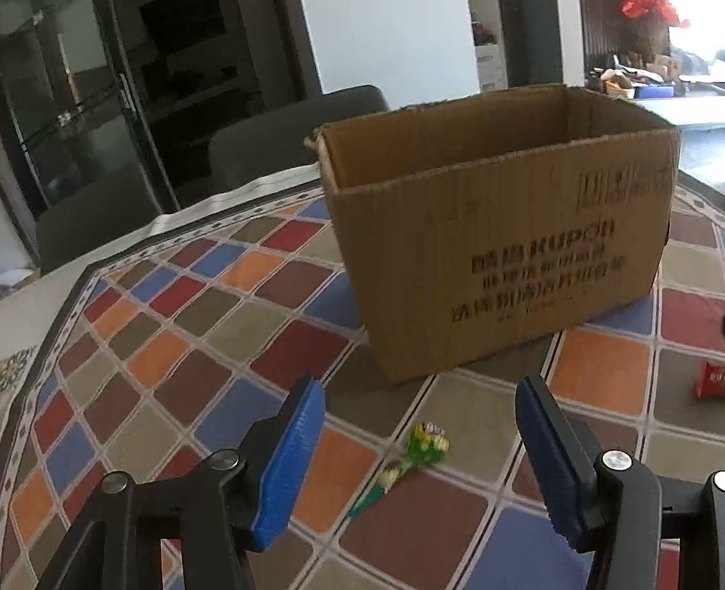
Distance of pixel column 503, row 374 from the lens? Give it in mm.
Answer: 262 mm
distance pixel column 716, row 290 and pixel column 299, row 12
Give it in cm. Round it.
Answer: 140 cm
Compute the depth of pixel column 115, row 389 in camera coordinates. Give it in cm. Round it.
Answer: 35 cm
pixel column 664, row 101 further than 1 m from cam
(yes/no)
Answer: yes
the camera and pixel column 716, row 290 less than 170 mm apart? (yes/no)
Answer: no
